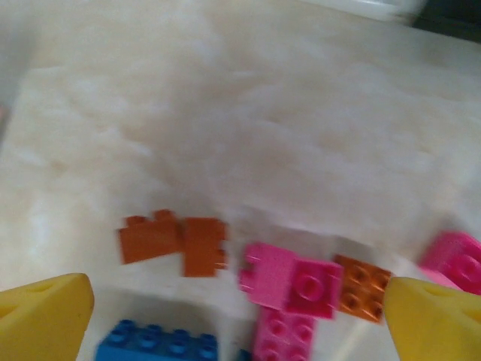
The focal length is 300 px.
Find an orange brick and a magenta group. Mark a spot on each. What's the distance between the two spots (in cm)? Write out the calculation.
Orange brick: pixel (364, 286), depth ≈ 17.1 cm
Magenta group: pixel (289, 280), depth ≈ 15.9 cm
Difference across the image ≈ 4.6 cm
Depth difference = 17.1 − 15.9 = 1.2 cm
Total distance = √(difference across the image² + depth difference²) = √(4.6² + 1.2²) = 4.8 cm
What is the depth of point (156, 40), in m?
0.202
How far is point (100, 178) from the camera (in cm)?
18.8
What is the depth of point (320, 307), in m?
0.168
